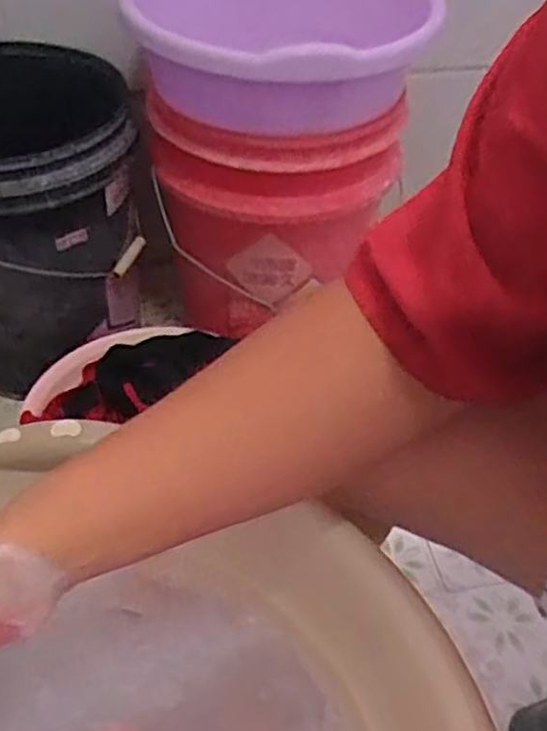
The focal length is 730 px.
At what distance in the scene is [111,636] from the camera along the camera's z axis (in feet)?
1.453

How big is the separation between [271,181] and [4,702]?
602 millimetres

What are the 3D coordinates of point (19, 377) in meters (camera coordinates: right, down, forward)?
(-0.360, 0.019, 1.030)

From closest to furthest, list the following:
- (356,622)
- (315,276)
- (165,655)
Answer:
(356,622) < (165,655) < (315,276)

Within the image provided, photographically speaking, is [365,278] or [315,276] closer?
[365,278]

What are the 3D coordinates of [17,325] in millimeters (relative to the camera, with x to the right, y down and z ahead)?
(-336, -51, 960)

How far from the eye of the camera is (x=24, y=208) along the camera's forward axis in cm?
81.4

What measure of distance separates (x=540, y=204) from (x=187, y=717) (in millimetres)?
335

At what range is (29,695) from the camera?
420mm

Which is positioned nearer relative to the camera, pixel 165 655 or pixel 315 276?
pixel 165 655

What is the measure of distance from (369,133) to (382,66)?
0.249 ft

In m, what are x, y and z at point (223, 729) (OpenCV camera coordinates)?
(-0.029, 0.211, 0.409)

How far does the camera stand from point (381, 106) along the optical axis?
0.812 m

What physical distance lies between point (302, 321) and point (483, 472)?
0.135 metres

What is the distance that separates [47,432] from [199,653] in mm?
164

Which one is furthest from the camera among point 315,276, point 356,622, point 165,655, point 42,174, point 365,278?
point 315,276

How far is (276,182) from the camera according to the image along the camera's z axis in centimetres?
83.7

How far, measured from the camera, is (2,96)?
40.67 inches

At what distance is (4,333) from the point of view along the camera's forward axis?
0.964 meters

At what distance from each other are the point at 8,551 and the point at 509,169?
0.785 ft

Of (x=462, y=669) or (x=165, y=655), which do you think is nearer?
(x=462, y=669)

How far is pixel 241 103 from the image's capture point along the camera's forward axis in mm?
792

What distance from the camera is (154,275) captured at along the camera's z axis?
4.338 ft
